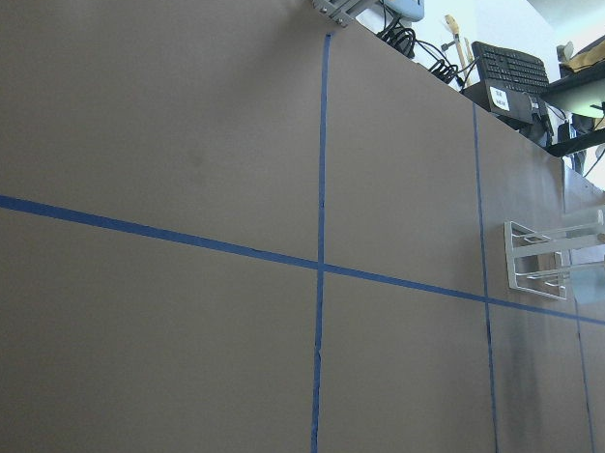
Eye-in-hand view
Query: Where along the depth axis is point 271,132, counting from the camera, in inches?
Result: 21.8 inches.
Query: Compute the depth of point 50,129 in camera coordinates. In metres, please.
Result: 0.393 metres.
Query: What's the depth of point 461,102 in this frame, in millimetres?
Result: 875 millimetres.
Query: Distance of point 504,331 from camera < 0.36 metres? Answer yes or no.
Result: No.
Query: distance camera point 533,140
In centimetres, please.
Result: 122.7 centimetres.
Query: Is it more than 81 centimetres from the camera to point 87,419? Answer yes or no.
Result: No.
